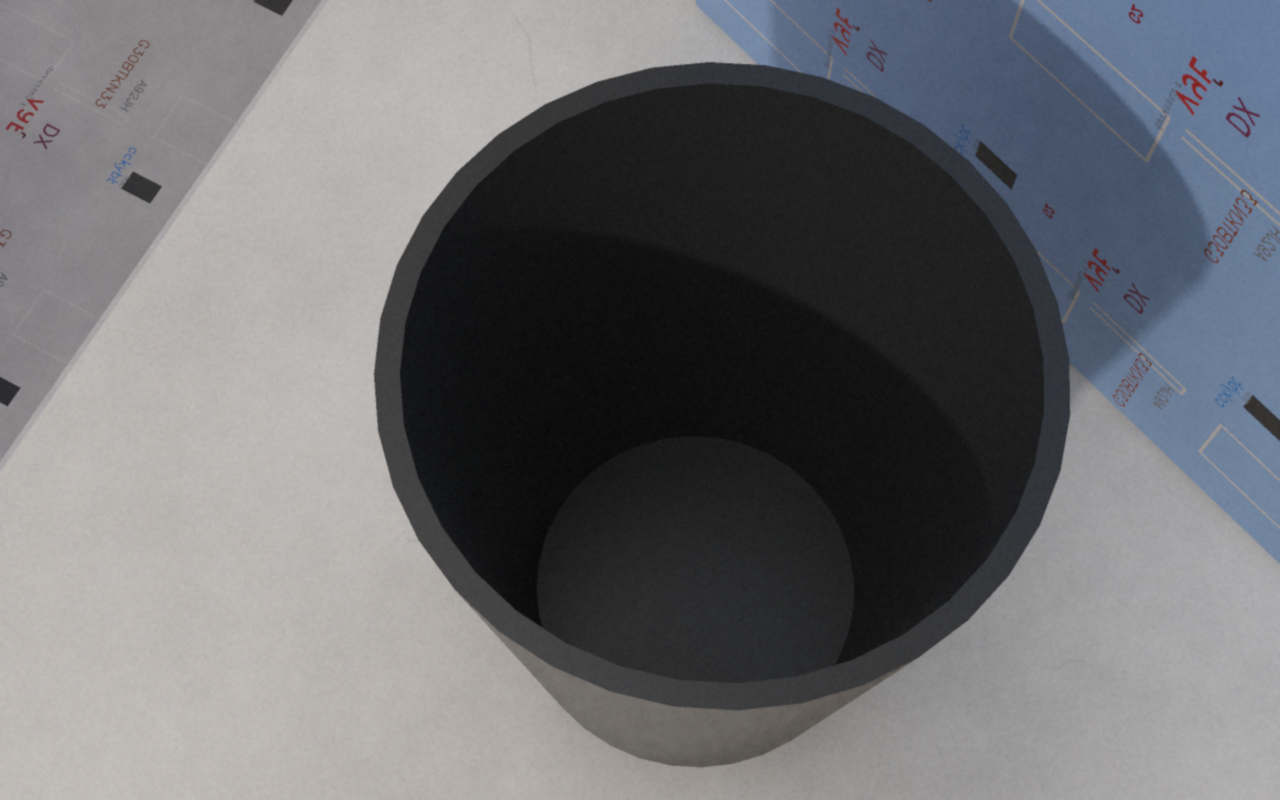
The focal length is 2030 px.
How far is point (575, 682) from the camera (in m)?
0.23
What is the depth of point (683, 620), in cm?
31.9
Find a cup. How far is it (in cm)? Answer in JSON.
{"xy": [720, 399], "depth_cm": 31.8}
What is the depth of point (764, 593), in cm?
32.1
